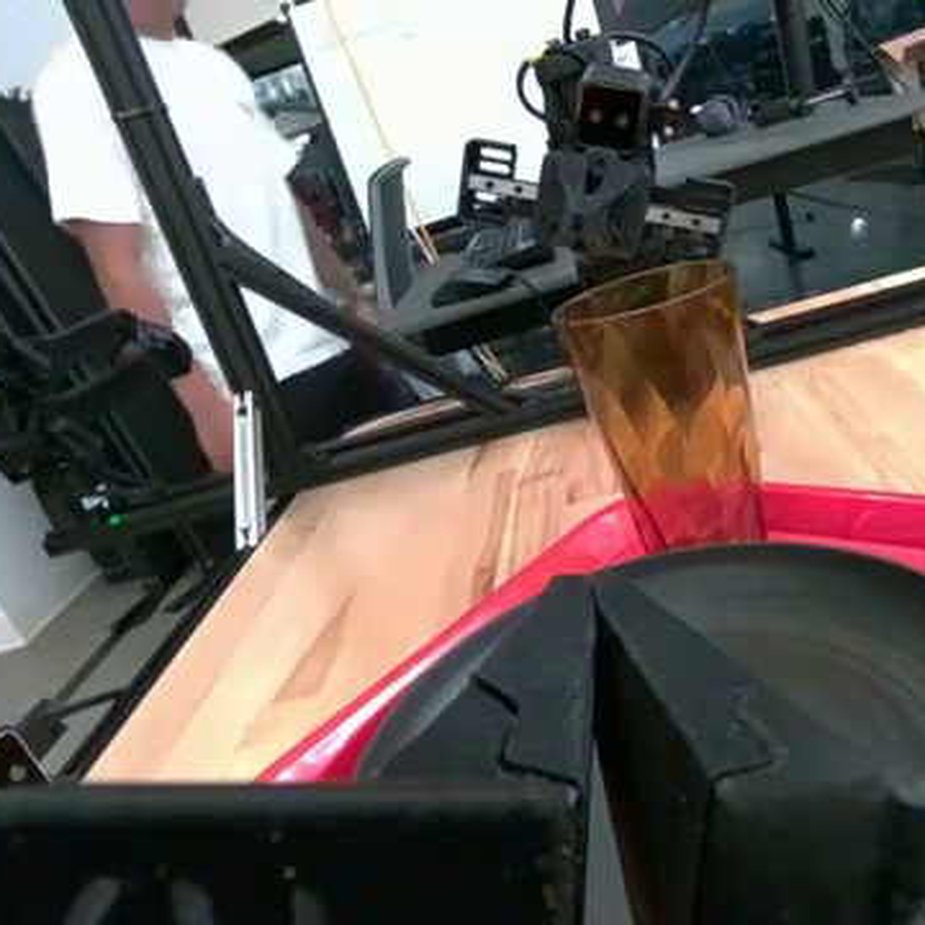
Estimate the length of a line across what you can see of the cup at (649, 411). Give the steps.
Real size ≈ 8.1 cm
Endpoints: (594, 419), (749, 398)
Apparent size = √((749 - 594)² + (419 - 398)²) = 156 px
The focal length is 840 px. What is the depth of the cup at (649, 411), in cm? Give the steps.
Depth = focal length · real size / apparent size = 840 · 8.1 / 156 = 43.6 cm
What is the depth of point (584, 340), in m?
0.419
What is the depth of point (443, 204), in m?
3.120
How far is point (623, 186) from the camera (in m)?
0.539
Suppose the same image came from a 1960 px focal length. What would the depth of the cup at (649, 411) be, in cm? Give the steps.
Depth = focal length · real size / apparent size = 1960 · 8.1 / 156 = 101.8 cm
